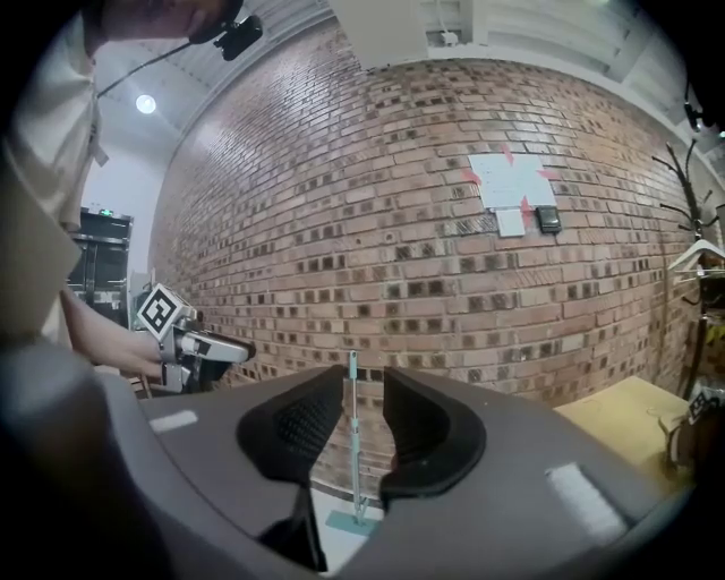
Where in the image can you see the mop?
[355, 446]

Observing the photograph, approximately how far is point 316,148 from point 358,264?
2.042ft

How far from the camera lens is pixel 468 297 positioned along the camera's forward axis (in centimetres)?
48.5

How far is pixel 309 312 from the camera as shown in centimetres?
67.0

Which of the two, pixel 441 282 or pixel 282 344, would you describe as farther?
pixel 282 344

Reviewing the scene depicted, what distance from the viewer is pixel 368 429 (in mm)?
578

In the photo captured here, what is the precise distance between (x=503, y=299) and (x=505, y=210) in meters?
0.29

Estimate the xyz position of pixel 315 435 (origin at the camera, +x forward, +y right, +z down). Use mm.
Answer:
(70, -25, 79)

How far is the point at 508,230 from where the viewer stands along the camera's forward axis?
440 millimetres

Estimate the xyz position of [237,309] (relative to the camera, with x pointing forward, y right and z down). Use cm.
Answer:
(84.4, -71.8, 14.7)

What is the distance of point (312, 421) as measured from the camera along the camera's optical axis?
0.07m

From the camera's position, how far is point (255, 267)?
79.0cm

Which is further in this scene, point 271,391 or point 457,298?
point 457,298

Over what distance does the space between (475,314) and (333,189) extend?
69.6 cm

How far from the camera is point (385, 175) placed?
57.6 centimetres

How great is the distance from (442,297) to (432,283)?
0.05 meters

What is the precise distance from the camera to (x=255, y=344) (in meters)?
0.79

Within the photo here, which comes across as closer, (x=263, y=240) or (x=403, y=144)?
(x=403, y=144)
